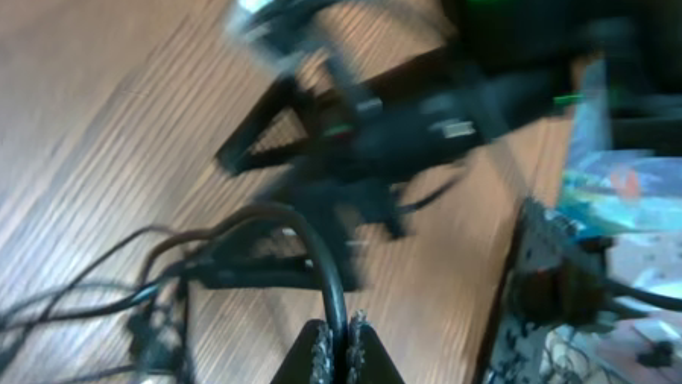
### how much farther is the spot at <468, 333> compared to the spot at <304, 371>
Measure in inches.
approx. 19.8 in

